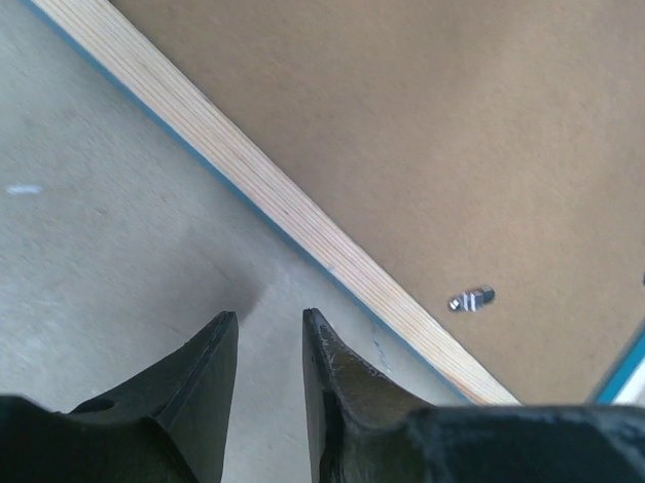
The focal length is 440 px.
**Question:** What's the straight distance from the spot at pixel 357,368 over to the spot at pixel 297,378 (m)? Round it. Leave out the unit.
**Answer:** 0.09

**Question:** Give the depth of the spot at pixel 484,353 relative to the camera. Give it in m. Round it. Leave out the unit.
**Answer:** 0.21

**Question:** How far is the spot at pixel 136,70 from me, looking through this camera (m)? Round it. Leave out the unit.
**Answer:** 0.14

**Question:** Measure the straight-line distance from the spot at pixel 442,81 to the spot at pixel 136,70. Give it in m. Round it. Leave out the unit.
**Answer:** 0.12

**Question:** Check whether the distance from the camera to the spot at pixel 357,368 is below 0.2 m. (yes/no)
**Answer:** Yes

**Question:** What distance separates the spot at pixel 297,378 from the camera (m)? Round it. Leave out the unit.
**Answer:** 0.18

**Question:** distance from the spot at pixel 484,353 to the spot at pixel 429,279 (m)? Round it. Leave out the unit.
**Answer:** 0.05

